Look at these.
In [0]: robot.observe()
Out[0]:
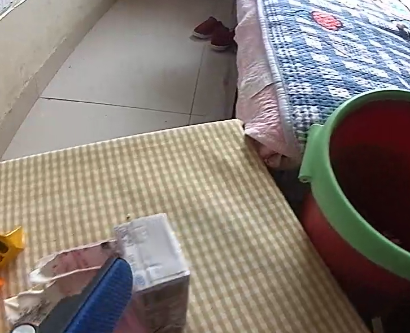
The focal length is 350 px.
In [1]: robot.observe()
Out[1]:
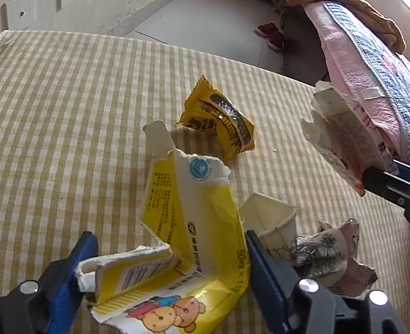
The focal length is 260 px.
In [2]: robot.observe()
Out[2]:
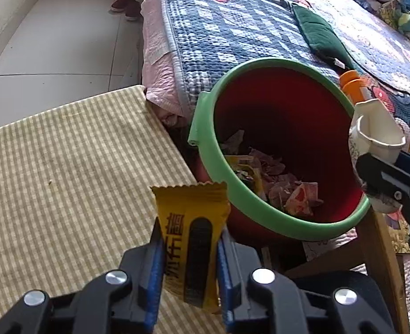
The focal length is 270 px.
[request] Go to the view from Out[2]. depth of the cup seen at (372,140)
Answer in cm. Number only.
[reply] 15.4
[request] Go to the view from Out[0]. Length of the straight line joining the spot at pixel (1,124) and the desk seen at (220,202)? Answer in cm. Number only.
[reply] 90.5
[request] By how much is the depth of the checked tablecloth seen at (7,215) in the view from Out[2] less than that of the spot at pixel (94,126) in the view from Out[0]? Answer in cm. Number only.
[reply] 85.5
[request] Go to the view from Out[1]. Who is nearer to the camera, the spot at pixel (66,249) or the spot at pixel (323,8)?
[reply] spot at pixel (66,249)
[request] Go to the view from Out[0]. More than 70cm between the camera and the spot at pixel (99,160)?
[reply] No.
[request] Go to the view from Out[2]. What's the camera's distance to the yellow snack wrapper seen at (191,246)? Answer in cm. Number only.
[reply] 10.6
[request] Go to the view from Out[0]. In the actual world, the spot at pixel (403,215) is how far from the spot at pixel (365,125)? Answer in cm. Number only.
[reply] 17.6
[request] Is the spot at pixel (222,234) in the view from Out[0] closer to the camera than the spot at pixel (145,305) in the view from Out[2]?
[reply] No.
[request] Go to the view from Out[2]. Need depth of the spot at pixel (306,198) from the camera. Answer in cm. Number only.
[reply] 38.5
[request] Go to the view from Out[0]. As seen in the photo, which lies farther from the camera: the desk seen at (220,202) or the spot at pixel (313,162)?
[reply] desk seen at (220,202)
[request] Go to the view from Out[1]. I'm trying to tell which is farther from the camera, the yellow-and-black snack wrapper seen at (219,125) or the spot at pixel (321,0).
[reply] spot at pixel (321,0)
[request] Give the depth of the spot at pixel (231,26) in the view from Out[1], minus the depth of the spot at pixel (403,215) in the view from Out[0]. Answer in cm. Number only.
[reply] 89.4
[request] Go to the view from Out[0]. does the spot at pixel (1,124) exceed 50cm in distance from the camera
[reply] Yes.
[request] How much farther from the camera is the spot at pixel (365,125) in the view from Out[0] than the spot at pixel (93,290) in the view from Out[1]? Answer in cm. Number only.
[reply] 31.3
